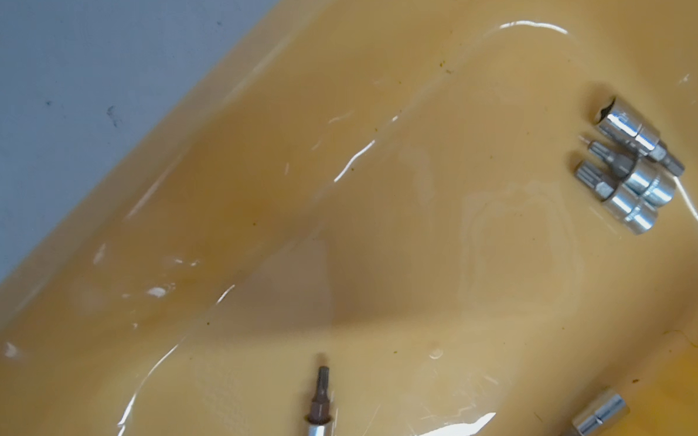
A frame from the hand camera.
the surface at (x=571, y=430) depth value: 140 mm.
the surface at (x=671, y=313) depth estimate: 137 mm.
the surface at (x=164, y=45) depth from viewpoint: 148 mm.
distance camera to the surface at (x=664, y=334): 138 mm.
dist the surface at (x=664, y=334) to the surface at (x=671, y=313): 8 mm.
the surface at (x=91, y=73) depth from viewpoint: 150 mm.
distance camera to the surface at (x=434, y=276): 142 mm.
